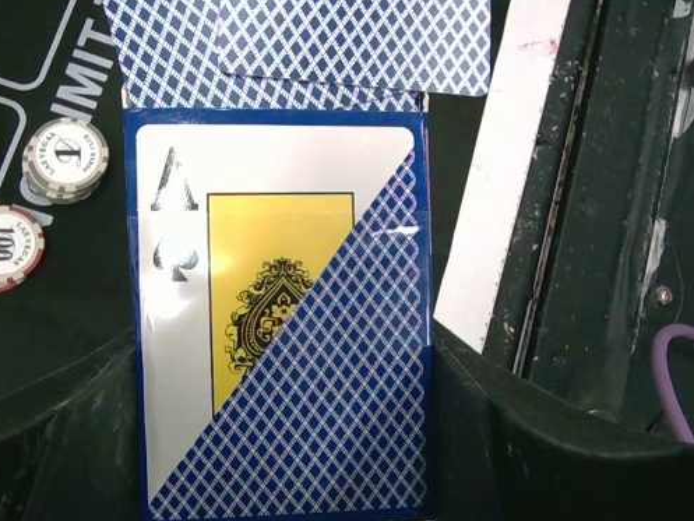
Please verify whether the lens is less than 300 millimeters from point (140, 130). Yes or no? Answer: Yes.
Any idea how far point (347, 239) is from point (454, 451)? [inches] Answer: 1.9
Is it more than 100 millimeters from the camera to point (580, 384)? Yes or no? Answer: Yes.
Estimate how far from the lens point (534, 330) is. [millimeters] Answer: 340
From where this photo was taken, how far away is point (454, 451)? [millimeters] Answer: 106
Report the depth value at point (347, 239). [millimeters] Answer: 117
